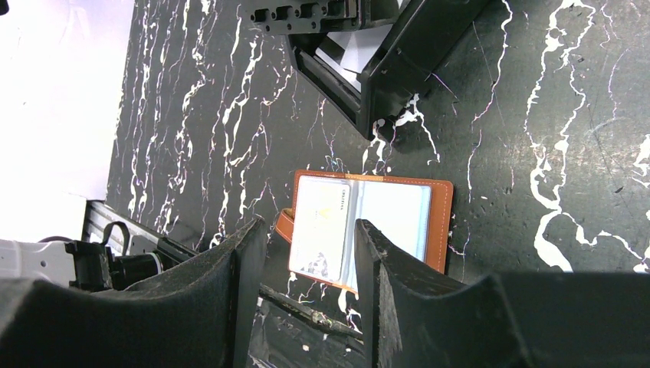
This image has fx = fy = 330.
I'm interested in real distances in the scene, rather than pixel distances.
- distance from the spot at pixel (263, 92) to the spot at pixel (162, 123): 239 mm
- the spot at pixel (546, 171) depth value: 217 mm
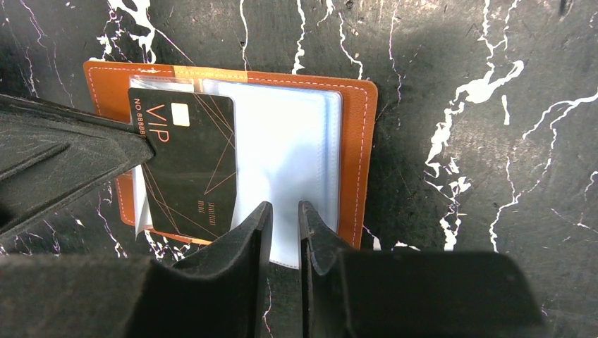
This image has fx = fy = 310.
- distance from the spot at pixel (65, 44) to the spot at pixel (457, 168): 219 mm
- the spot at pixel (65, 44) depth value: 175 mm
